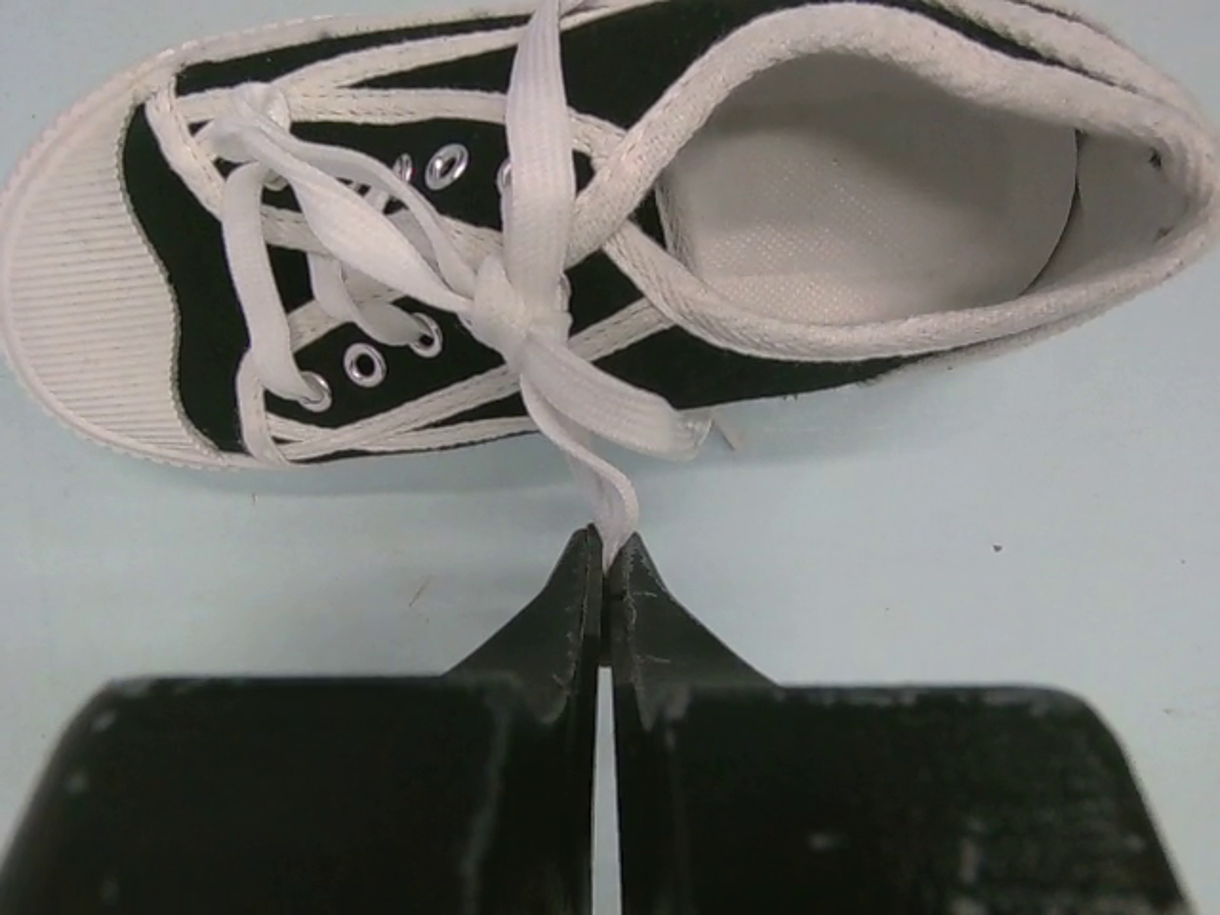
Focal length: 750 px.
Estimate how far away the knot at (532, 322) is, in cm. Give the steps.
Real size ~ 1.5 cm
Edges: (474, 302), (567, 334)
Size in the image = sqrt((567 - 474)**2 + (334 - 302)**2) = 98 px
Depth = focal length * real size / size in the image = 750 * 1.5 / 98 = 11.5 cm
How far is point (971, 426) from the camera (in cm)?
19.0
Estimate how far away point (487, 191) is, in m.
0.116
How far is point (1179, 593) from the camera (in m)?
0.188
